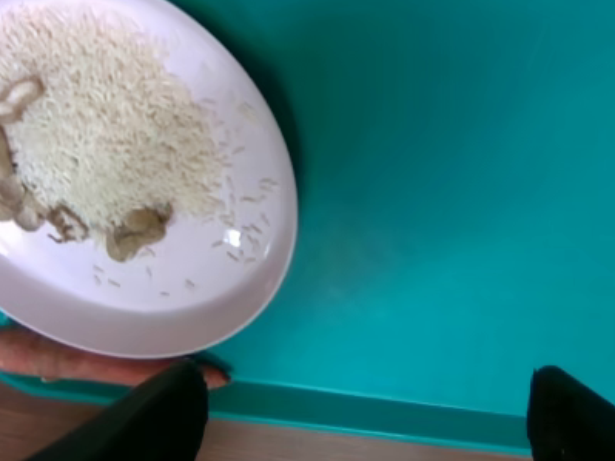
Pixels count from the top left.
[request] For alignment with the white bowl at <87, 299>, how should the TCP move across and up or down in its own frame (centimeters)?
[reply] 14.9 cm left; 8.7 cm down
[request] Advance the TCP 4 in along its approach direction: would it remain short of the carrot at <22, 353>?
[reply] yep
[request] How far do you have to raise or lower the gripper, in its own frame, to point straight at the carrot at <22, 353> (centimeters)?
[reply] 10.9 cm down
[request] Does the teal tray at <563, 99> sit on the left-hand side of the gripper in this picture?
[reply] nope
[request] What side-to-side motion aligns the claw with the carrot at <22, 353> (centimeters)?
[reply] 17.9 cm left
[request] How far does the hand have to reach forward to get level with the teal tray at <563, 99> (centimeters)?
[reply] 13.8 cm
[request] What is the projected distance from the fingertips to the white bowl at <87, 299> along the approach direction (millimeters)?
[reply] 145 mm
